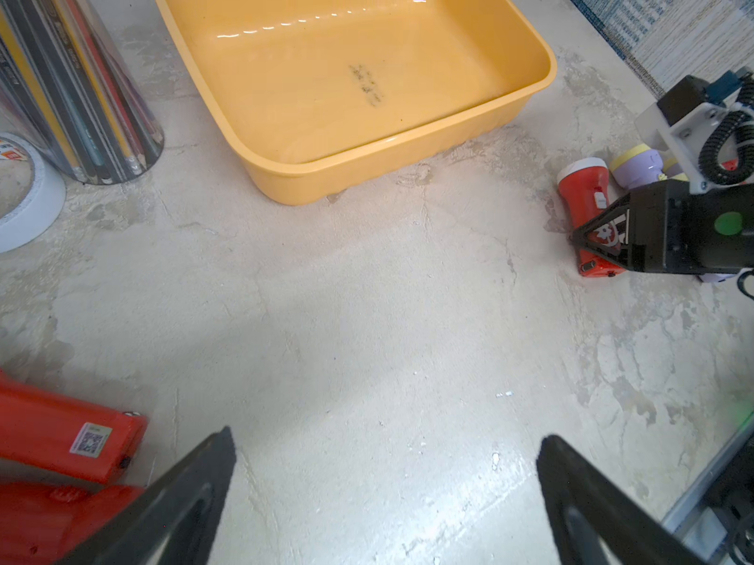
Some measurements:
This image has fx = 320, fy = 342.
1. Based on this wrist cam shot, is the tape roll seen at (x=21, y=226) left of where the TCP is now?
yes
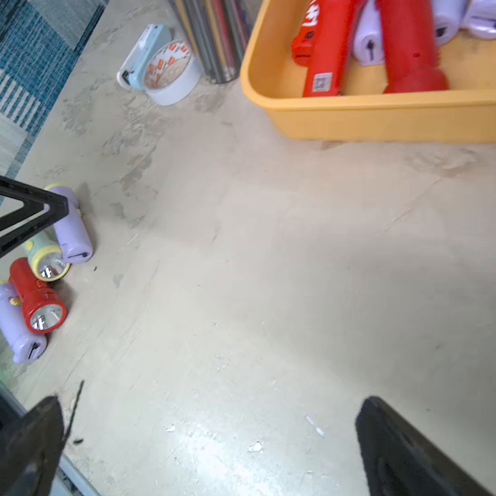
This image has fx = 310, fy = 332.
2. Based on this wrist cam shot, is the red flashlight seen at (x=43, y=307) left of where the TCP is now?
yes
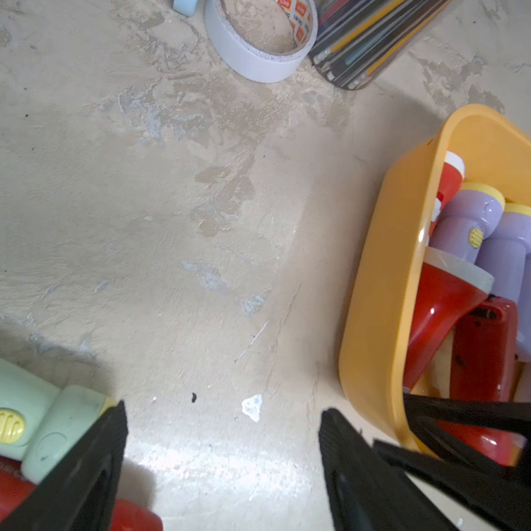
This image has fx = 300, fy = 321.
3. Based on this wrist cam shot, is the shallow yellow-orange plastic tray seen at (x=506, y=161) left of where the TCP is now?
no
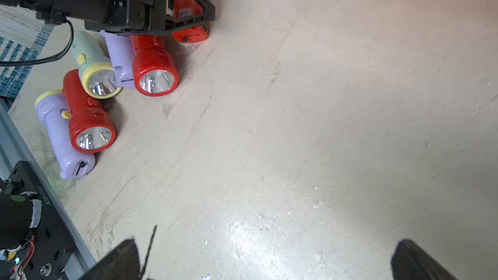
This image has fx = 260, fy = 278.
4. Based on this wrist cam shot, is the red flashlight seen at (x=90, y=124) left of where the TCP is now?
yes
